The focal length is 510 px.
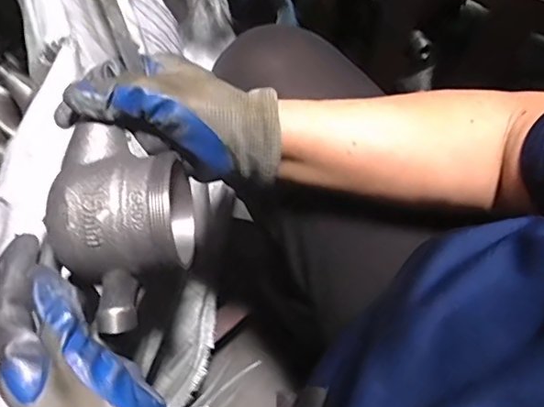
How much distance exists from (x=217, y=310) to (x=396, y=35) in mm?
426

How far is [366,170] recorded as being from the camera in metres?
0.348

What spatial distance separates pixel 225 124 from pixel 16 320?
167mm

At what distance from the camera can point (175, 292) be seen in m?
0.603

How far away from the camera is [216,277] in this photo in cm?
69.5

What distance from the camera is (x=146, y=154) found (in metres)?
0.340

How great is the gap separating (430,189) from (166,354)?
399 millimetres

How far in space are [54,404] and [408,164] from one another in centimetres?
25.5

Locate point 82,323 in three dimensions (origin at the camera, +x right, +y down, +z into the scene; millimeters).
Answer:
(-105, 66, 280)

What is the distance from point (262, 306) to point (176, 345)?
13.8 cm

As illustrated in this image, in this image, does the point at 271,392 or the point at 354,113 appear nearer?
the point at 354,113

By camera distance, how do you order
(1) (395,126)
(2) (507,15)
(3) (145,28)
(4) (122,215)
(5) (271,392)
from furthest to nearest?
(5) (271,392), (3) (145,28), (2) (507,15), (1) (395,126), (4) (122,215)

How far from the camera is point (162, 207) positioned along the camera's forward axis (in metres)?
0.306

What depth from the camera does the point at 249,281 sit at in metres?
0.698

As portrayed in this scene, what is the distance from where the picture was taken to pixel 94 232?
29.7 cm

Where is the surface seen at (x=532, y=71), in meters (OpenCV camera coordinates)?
(0.305, -0.155, 0.598)

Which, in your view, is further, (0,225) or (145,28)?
(145,28)

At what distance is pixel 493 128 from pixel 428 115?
4.5cm

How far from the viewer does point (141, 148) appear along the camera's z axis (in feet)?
1.113

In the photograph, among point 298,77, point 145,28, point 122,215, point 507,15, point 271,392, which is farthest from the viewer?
point 271,392

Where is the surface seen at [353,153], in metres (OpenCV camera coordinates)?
(0.055, -0.034, 0.342)

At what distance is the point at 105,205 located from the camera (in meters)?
0.297
